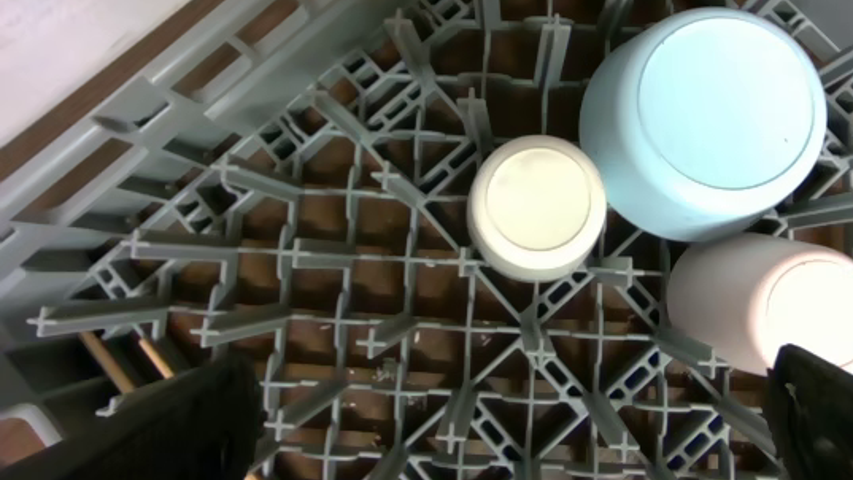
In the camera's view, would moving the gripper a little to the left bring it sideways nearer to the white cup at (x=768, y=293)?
No.
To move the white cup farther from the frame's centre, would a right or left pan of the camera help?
Left.
